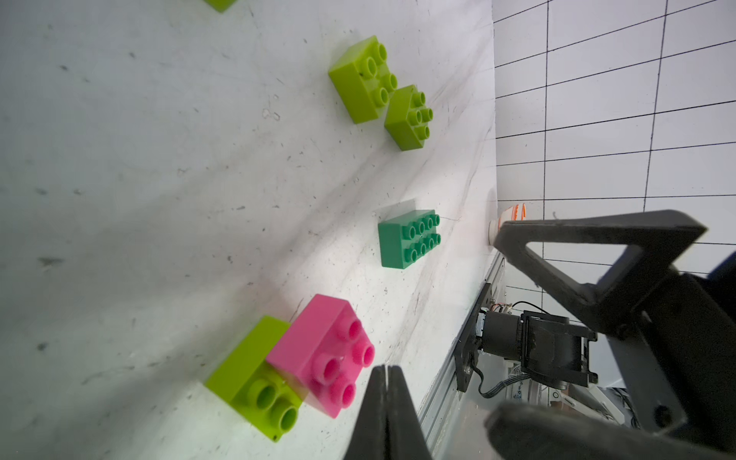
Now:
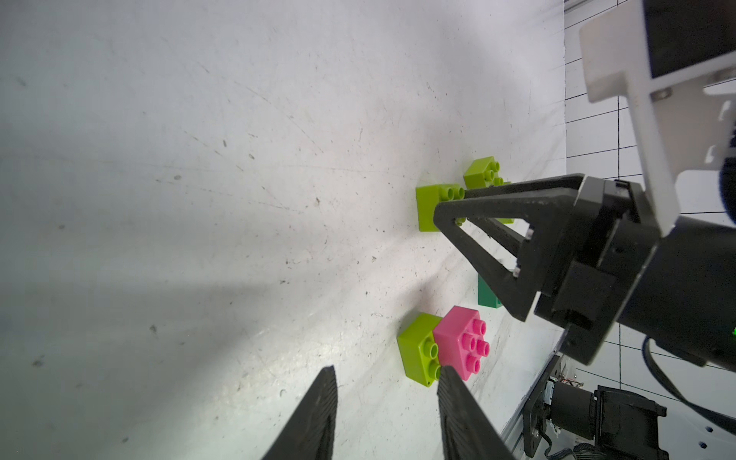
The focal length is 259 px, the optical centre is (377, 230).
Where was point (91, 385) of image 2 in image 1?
out of view
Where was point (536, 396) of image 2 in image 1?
[468, 332]
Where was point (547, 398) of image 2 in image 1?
[478, 330]
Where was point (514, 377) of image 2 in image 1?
[441, 322]
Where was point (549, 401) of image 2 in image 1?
[480, 333]
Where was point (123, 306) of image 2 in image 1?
out of view
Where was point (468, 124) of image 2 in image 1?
out of view
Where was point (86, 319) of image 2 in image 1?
out of view
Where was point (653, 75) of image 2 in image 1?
out of view
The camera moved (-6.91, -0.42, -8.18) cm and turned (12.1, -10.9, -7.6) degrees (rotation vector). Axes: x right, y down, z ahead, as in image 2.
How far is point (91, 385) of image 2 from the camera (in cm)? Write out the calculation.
Same point in image 1: out of view, so can't triangulate
Depth ≈ 7.8 cm
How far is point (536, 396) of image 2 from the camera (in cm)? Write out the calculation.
Same point in image 1: (468, 332)
Lens distortion: small, but non-square pixels can throw off triangulation
Depth ≈ 40.2 cm
